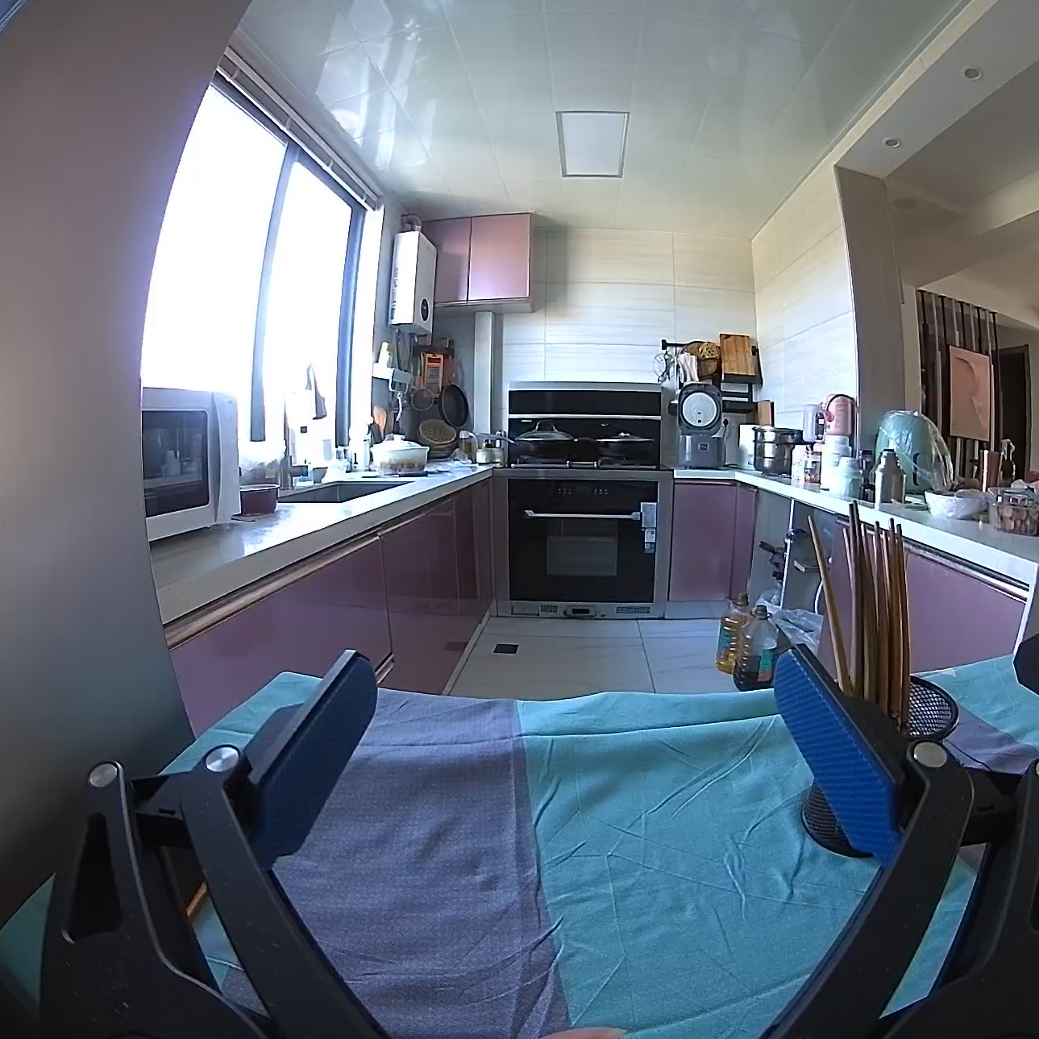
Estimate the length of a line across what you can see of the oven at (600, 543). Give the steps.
Physical size ≈ 83.1 cm
Edges: (505, 542), (670, 544)
Apparent size = √((670 - 505)² + (544 - 542)²) = 165 px
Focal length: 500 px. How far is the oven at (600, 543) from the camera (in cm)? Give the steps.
Depth = focal length · physical size / apparent size = 500 · 83.1 / 165 = 251.8 cm
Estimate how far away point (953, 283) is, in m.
2.38
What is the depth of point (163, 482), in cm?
57.3
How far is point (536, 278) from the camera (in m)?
2.76
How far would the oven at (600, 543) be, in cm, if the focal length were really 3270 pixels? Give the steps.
Depth = focal length · physical size / apparent size = 3270 · 83.1 / 165 = 1646.9 cm
